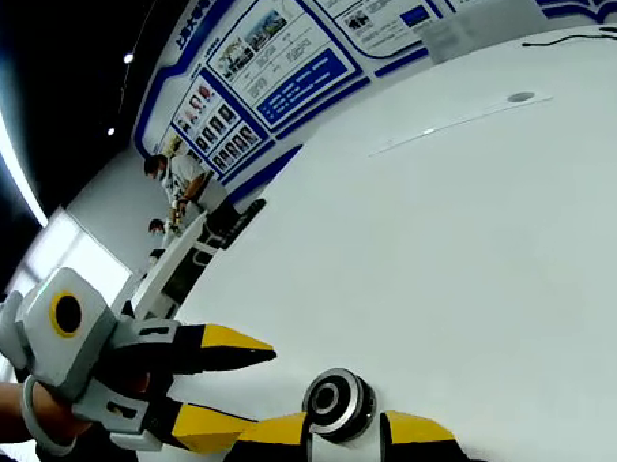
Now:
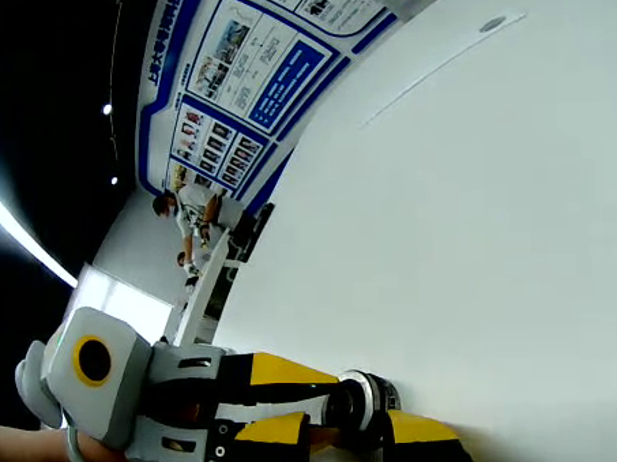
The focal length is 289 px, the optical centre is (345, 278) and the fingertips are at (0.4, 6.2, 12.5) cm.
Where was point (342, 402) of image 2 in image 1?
[326, 397]
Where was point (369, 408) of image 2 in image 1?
[352, 405]
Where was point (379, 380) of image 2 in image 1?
[362, 382]
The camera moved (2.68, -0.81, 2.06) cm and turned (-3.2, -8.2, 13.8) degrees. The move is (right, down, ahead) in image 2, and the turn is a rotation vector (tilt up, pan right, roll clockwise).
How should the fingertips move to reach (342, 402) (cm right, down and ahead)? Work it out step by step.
In image 1: (326, 397)
Lens distortion: small
Without the rotation = (326, 397) rotated by (3.2, 8.2, -13.8) degrees = (394, 376)
Disparity in x = 394 - 342 = 52 px
Pixels from centre = 394 - 345 = 49 px
Depth = (focal length * move right - pixels from centre * move ahead) / disparity = (289 * 2.68 - 49 * 2.06) / 52 = (774.52 - 100.94) / 52 = 673.58 / 52 = 13.0 cm
Right of the camera: about -0.2 cm
Down from the camera: about 6.0 cm
From the fingertips = (right, down, depth) - fingertips = (-0.2, 6.0, 13.0) - (0.4, 6.2, 12.5) = (-0.6, -0.2, 0.5) cm
If I closed now, would that point be between the fingertips? yes
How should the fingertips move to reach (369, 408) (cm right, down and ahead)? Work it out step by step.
In image 1: (352, 405)
Lens distortion: small
Without the rotation = (352, 405) rotated by (3.2, 8.2, -13.8) degrees = (421, 379)
Disparity in x = 421 - 369 = 52 px
Pixels from centre = 421 - 345 = 76 px
Depth = (focal length * move right - pixels from centre * move ahead) / disparity = (289 * 2.68 - 76 * 2.06) / 52 = (774.52 - 156.56) / 52 = 617.96 / 52 = 11.9 cm
Right of the camera: about 1.0 cm
Down from the camera: about 5.8 cm
From the fingertips = (right, down, depth) - fingertips = (1.0, 5.8, 11.9) - (0.4, 6.2, 12.5) = (0.6, -0.4, -0.6) cm
If I closed now, would that point be between the fingertips? yes
